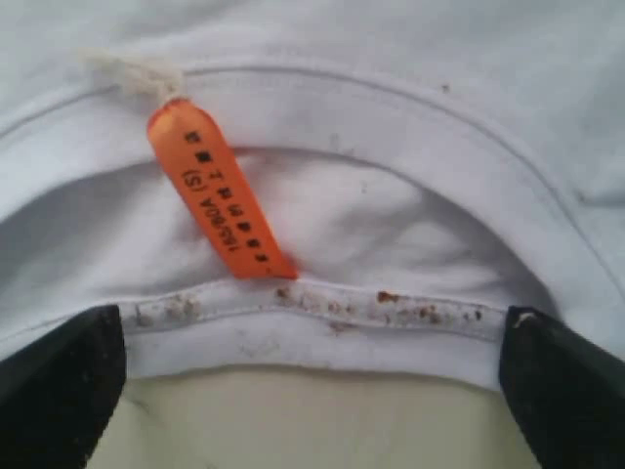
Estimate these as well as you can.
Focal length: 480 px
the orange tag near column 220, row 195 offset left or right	2.2 cm to the left
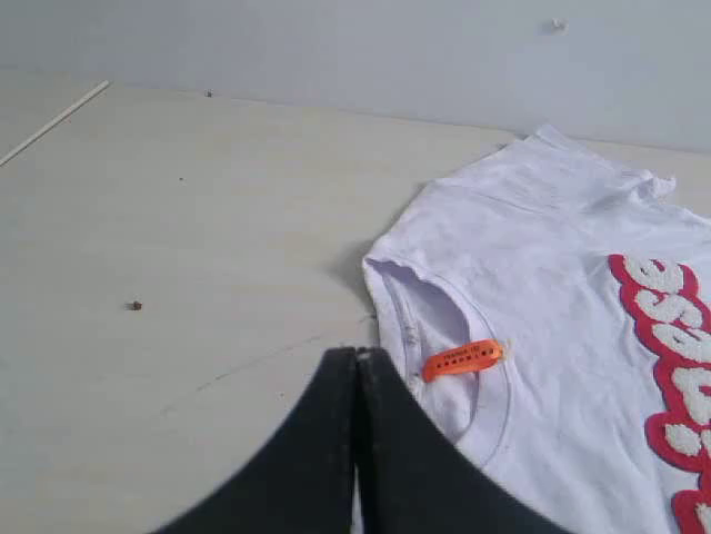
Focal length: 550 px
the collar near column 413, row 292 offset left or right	4.3 cm to the right
